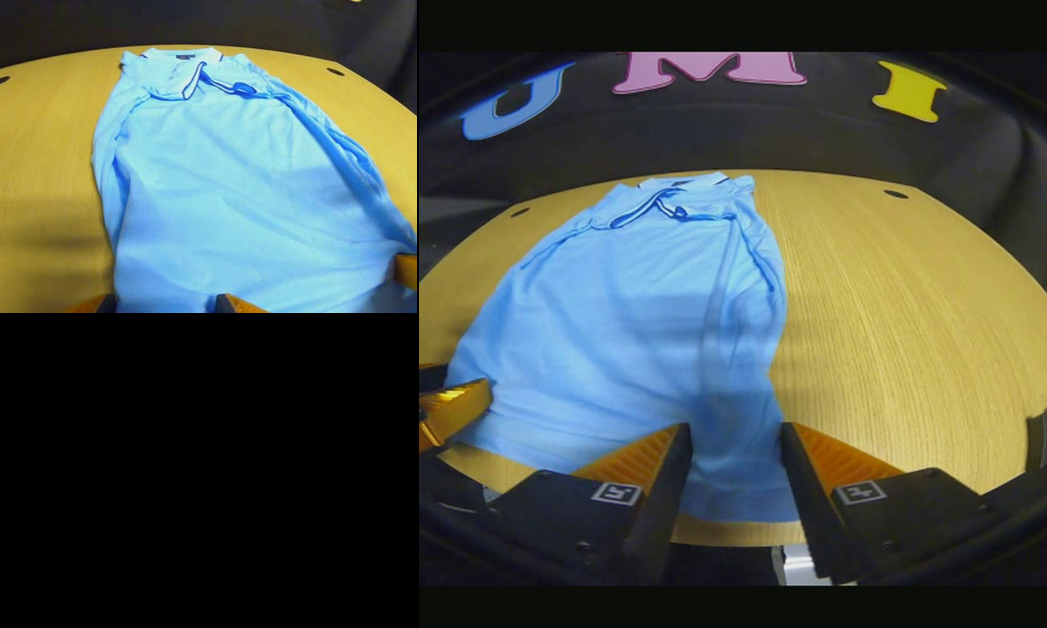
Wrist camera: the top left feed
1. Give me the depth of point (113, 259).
The depth is 5.4 inches.
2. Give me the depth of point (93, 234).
The depth is 5.9 inches.
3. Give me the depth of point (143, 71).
The depth is 15.2 inches.
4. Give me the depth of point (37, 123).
The depth is 10.0 inches.
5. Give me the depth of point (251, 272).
The depth is 5.9 inches.
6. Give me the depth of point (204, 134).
The depth is 10.3 inches.
